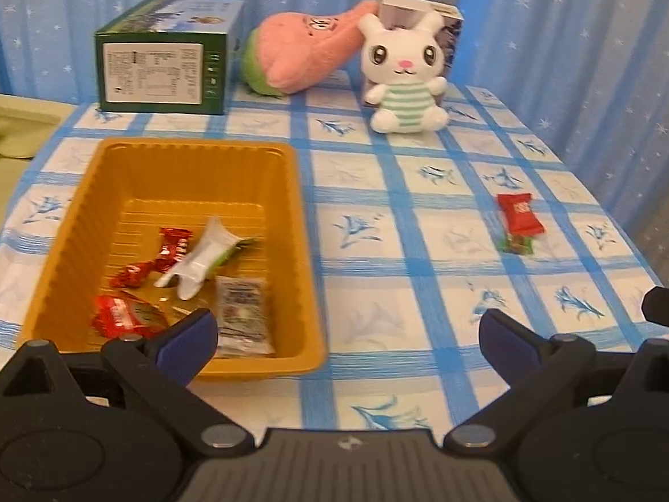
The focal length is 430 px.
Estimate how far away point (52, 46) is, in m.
0.949
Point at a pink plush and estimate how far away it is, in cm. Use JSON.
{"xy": [295, 48], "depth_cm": 63.0}
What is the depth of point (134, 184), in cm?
43.0
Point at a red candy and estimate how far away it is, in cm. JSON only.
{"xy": [174, 247], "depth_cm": 37.6}
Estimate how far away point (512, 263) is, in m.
0.464
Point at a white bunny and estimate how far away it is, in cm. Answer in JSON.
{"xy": [403, 61], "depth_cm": 59.1}
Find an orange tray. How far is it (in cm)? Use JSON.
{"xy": [139, 185], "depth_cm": 43.3}
